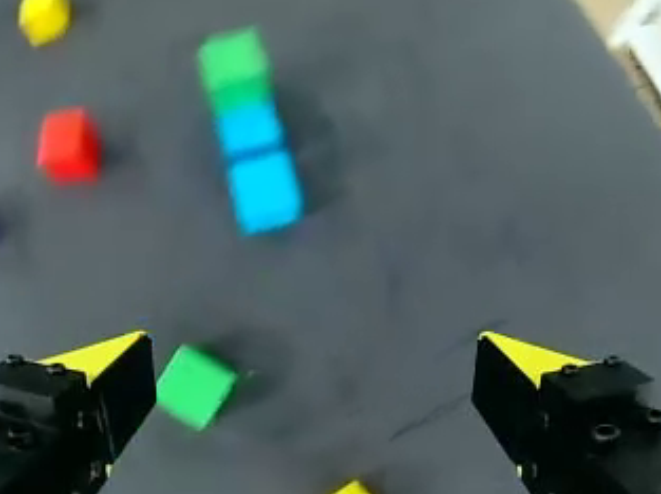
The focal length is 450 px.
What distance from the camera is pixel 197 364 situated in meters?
0.20

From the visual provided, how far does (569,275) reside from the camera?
26.2 centimetres

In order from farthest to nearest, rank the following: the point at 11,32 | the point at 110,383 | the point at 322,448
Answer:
the point at 11,32 → the point at 322,448 → the point at 110,383

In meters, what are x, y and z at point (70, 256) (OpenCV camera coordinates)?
(-0.155, 0.010, 0.236)

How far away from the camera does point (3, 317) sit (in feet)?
0.72

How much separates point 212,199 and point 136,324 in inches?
3.35

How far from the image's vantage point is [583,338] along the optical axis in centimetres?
25.2

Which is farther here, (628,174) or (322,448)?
(628,174)

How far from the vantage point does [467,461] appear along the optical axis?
227 mm

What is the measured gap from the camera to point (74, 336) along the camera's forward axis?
0.735 feet

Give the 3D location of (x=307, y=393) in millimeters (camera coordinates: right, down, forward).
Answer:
(-12, 79, 231)

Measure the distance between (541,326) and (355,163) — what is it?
15.4 centimetres

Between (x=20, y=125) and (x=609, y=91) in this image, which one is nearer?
(x=20, y=125)

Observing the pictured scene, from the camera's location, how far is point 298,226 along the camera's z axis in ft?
0.84

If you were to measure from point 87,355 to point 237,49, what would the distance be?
18.3cm

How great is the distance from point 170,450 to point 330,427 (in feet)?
0.29

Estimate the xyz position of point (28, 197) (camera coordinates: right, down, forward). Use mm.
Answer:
(-196, -25, 242)

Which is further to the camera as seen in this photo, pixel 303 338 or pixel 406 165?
pixel 406 165

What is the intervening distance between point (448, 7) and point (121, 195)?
0.943ft

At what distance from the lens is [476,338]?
24.6 cm

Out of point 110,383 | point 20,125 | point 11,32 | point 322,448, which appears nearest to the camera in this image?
point 110,383

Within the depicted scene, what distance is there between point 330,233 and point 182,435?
142mm

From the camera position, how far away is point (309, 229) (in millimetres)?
256
